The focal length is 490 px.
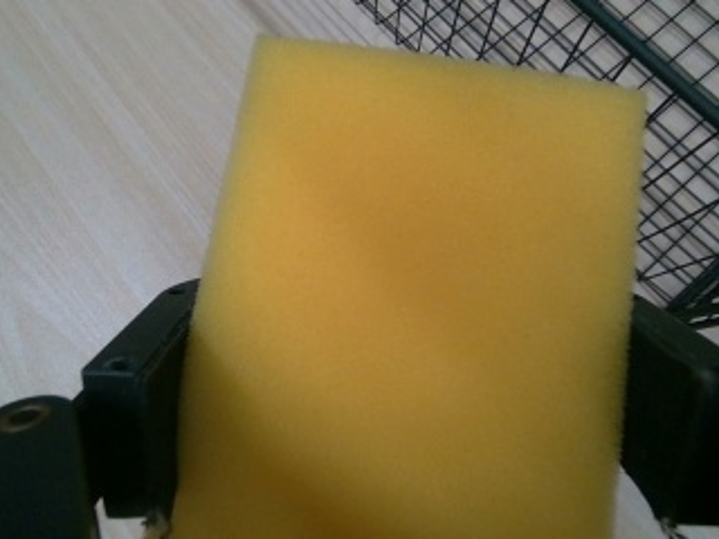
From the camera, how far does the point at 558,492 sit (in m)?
0.072

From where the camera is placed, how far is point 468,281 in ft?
0.237

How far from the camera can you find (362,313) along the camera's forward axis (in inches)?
2.82

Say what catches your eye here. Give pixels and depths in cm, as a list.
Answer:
- desk (14, 192): 19.0 cm
- sponge (421, 304): 7.2 cm

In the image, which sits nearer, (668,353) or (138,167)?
(668,353)

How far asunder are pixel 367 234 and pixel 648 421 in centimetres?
5.0

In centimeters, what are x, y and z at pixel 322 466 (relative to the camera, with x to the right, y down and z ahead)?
(-0.5, 2.9, 7.1)

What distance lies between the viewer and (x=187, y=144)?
19.4cm

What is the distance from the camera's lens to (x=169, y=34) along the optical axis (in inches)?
8.09

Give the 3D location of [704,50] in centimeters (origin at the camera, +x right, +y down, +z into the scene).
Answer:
(14.0, -8.9, 20.1)

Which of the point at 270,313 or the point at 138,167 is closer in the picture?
the point at 270,313

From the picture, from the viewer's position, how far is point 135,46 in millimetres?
205

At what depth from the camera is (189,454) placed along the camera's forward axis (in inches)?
2.90

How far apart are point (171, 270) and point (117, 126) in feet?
0.218

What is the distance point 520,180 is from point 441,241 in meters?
0.015

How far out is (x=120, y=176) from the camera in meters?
0.191

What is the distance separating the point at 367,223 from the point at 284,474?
3.9cm

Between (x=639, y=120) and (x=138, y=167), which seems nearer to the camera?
(x=639, y=120)
